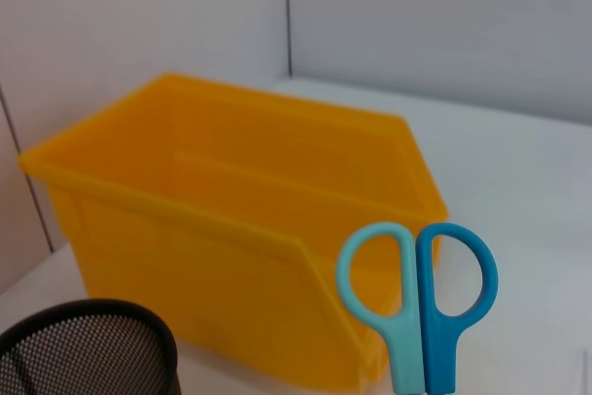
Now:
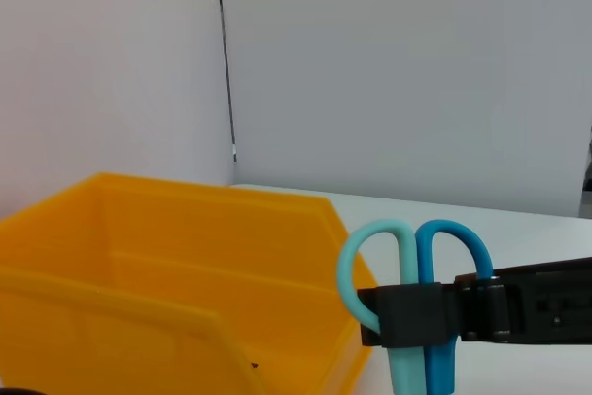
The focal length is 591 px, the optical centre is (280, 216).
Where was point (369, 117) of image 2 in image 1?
[437, 14]
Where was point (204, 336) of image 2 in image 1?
[288, 260]
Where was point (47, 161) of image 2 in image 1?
[112, 57]
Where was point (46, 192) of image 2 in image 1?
[111, 89]
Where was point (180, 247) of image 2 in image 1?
[246, 156]
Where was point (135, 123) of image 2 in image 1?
[195, 15]
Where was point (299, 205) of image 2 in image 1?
[374, 124]
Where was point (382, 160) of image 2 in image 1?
[446, 61]
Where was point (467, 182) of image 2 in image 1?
[533, 90]
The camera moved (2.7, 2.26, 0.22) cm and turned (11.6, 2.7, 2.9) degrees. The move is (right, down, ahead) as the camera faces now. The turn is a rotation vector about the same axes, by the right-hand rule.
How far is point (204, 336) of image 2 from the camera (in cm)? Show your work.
Match in image 1: (288, 260)
Lens distortion: small
With the camera's turn undone = (288, 260) rotated by (-11.6, -2.7, -2.9) degrees = (265, 384)
Parallax in x = 265 - 204 = 61 px
Pixels from centre = 265 - 280 = -15 px
Depth = (focal length * move right - pixels from centre * move ahead) / parallax = (591 * 2.7 - (-15) * 0.22) / 61 = (1595.7 - (-3.3)) / 61 = 1599 / 61 = 26.2 cm
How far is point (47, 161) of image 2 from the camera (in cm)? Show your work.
Match in image 1: (112, 57)
Lens distortion: small
With the camera's turn undone = (112, 57) rotated by (-11.6, -2.7, -2.9) degrees = (82, 188)
Parallax in x = 82 - 47 = 35 px
Pixels from centre = 82 - 280 = -198 px
Depth = (focal length * move right - pixels from centre * move ahead) / parallax = (591 * 2.7 - (-198) * 0.22) / 35 = (1595.7 - (-43.56)) / 35 = 1639.26 / 35 = 46.8 cm
